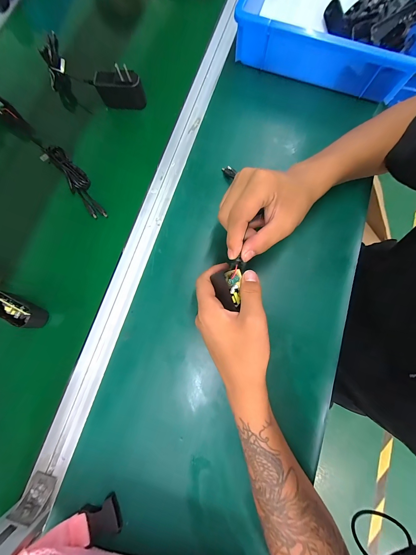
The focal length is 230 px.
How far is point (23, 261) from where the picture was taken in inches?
23.24

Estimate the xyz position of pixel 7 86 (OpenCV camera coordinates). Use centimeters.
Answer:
(-53.4, -50.9, 62.0)

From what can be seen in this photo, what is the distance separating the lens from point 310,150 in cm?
38.5

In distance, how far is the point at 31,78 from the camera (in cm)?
62.1

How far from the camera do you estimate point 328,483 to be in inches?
36.95

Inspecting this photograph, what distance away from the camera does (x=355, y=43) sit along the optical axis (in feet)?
1.078

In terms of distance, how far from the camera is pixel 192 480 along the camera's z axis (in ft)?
0.966

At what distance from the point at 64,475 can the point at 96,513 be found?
0.059m

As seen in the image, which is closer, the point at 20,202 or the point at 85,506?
the point at 85,506

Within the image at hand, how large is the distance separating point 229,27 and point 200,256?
413 mm

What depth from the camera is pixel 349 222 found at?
36.5 centimetres

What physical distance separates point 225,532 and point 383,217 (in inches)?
40.33

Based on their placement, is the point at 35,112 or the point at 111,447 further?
the point at 35,112

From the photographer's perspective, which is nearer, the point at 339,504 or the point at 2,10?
the point at 2,10

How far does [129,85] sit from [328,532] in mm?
625

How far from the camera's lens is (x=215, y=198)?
371mm

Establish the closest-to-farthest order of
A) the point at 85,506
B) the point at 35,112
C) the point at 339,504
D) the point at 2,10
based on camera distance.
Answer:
the point at 85,506, the point at 2,10, the point at 35,112, the point at 339,504

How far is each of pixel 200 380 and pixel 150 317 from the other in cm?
11.1

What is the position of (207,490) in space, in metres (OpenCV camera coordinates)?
(-0.001, 0.267, 0.291)

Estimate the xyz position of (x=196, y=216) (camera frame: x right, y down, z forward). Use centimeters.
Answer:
(-1.8, -9.5, 36.1)

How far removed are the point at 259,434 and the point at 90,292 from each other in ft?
2.003

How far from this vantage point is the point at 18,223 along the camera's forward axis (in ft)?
1.906

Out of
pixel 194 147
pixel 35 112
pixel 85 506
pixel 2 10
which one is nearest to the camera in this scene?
pixel 85 506
